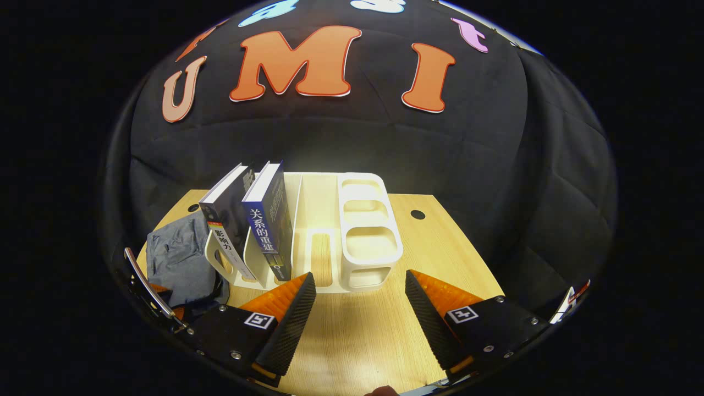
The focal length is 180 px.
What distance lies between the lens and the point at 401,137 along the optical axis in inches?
20.66

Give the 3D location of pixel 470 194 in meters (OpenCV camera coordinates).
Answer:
(0.582, -0.040, 0.745)

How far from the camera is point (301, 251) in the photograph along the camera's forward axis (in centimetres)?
41.6

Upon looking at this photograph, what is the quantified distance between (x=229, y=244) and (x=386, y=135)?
20.64 inches

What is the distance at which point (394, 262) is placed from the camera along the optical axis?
271 millimetres

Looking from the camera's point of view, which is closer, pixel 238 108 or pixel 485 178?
pixel 238 108

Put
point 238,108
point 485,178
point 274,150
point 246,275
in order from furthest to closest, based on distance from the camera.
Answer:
point 485,178 → point 274,150 → point 238,108 → point 246,275

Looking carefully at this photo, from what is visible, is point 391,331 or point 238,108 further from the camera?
point 238,108

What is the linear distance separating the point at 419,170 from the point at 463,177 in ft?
0.76

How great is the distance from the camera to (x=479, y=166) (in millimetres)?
627

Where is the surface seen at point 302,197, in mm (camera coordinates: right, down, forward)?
(-125, -14, 423)

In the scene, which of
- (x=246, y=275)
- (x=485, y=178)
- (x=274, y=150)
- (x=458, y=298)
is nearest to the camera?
(x=458, y=298)

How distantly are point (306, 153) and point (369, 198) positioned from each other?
298mm

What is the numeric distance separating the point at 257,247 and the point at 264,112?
0.41m

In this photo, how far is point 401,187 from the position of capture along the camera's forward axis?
683 millimetres

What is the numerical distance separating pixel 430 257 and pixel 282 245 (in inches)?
15.01

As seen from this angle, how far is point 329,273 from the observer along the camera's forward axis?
371 millimetres

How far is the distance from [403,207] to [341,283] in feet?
1.31

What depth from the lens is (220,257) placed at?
0.33 meters

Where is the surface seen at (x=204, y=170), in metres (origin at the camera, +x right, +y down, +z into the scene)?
(-0.581, -0.138, 0.491)

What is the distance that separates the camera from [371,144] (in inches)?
20.99

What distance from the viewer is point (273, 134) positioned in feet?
1.51

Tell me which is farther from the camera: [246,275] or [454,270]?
[454,270]
